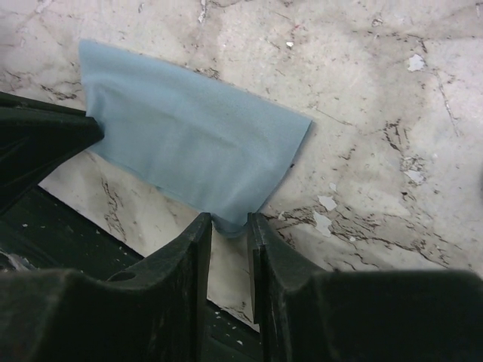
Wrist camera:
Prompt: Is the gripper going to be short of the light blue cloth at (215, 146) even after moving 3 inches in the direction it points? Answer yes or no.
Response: no

